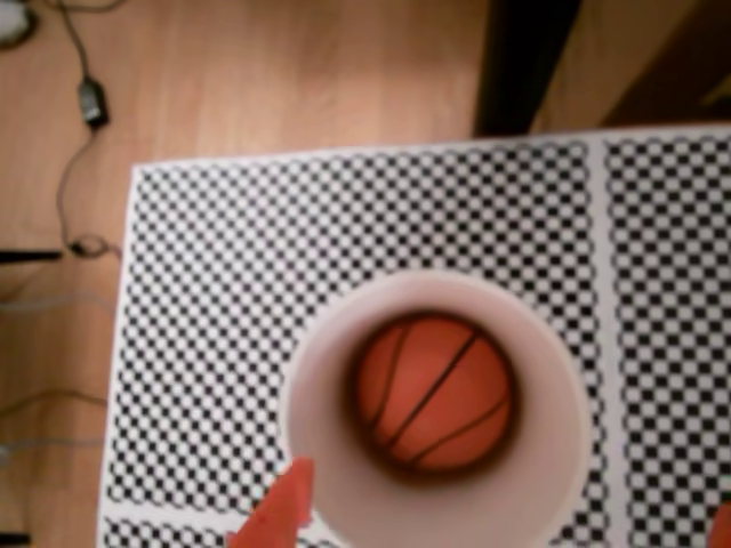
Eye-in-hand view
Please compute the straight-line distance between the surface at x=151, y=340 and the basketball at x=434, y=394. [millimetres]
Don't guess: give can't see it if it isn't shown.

167 mm

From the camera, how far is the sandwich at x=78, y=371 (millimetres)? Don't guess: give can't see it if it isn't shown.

can't see it

